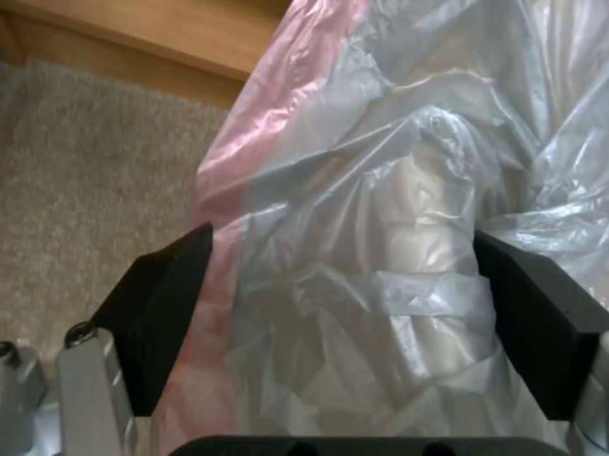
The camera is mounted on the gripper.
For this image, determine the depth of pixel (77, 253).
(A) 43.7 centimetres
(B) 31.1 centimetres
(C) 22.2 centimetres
B
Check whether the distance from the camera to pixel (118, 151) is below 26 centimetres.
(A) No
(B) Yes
A
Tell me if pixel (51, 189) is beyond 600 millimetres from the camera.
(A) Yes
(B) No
B
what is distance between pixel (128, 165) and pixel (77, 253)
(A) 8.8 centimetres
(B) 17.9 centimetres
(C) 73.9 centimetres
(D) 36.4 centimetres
A
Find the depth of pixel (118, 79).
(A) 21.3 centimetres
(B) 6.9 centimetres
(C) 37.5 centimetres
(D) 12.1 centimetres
C
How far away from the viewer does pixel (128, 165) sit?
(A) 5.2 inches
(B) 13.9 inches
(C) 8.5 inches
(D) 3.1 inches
B
